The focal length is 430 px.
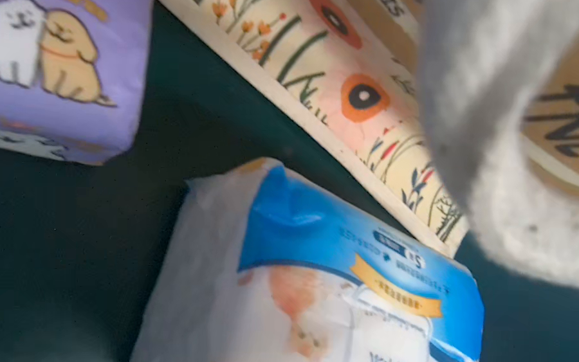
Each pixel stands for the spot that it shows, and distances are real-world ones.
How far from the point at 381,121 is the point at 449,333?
0.375 ft

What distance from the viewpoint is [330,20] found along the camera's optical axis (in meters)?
0.188

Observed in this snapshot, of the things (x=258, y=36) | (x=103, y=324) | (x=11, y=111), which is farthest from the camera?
(x=258, y=36)

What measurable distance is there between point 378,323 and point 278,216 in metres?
0.045

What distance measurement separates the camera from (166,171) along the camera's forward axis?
0.599 ft

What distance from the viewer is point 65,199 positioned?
0.519 feet

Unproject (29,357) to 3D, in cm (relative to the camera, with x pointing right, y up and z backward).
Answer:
(-9.3, -5.9, -14.9)

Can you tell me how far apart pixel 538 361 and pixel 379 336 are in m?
0.275

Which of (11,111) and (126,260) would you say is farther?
(126,260)

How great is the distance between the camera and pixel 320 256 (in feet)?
0.431

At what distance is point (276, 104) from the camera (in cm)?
21.7

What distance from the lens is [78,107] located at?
0.356 ft

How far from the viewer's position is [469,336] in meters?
0.166

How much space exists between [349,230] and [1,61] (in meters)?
0.106

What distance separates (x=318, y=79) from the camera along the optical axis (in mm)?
219

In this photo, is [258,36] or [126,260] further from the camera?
[258,36]

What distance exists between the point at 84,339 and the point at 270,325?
0.084m

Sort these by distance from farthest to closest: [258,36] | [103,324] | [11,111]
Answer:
[258,36], [103,324], [11,111]

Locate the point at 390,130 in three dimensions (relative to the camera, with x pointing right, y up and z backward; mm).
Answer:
(55, 26, -244)

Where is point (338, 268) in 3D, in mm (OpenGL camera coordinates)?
(14, -25, -133)

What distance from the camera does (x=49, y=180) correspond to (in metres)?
0.155

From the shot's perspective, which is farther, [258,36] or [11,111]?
[258,36]

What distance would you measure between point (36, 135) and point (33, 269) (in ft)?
0.199
